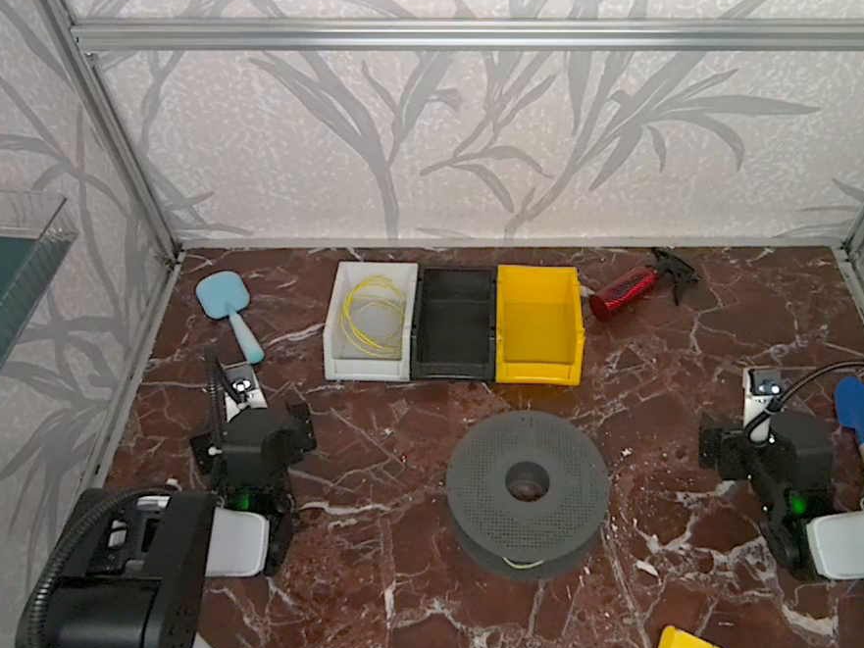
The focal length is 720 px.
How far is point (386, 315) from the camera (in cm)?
112.4
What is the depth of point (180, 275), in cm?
121.0
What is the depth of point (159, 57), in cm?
100.6
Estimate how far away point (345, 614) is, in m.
0.854
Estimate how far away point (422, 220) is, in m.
1.247
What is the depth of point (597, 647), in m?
0.826
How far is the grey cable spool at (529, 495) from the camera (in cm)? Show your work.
Physical span ~ 21.1 cm
Endpoints: (529, 409), (529, 581)
Span in pixels = 581 - 409 = 172 px
Distance = focal length * physical span / span in pixels = 720 * 21.1 / 172 = 88.3 cm
